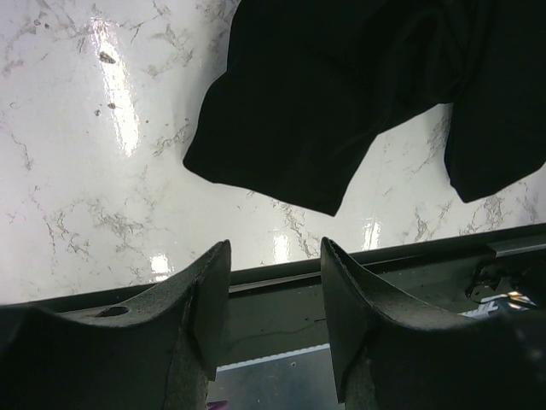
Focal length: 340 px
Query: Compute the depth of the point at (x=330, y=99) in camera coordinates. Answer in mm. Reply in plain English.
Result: Maybe 246 mm.
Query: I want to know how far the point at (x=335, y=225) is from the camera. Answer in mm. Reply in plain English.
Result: Roughly 369 mm from the viewpoint.
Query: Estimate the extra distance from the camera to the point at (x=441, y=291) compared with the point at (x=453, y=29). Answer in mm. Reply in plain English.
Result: 231 mm, approximately.
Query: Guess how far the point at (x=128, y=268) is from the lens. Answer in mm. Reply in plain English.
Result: 332 mm from the camera.
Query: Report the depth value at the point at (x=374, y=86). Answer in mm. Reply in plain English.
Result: About 243 mm.
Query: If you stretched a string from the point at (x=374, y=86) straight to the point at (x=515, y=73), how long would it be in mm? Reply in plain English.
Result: Around 125 mm.
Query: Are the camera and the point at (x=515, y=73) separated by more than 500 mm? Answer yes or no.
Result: No
